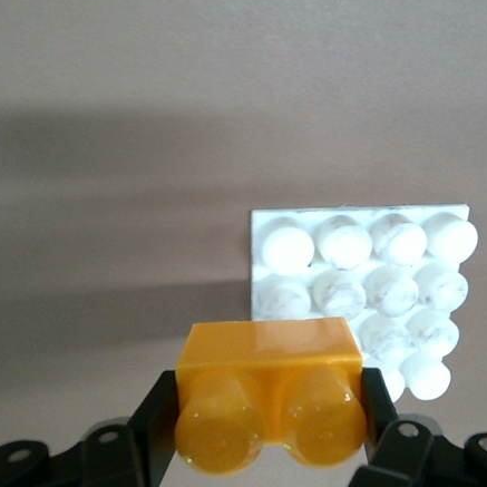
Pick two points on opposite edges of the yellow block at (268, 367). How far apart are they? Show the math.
True size ~ 4.4 cm
Opposite edges: (267, 321), (271, 444)
Size in the image = sqrt((271 - 267)**2 + (444 - 321)**2) = 123 px
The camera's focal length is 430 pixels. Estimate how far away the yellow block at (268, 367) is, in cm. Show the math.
Distance from the camera = focal length * true size / size in the image = 430 * 4.4 / 123 = 15.4 cm
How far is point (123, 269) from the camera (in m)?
0.225
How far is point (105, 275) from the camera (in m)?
0.224
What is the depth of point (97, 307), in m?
0.228
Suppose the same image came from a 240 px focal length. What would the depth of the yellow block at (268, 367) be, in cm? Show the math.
Distance from the camera = focal length * true size / size in the image = 240 * 4.4 / 123 = 8.6 cm
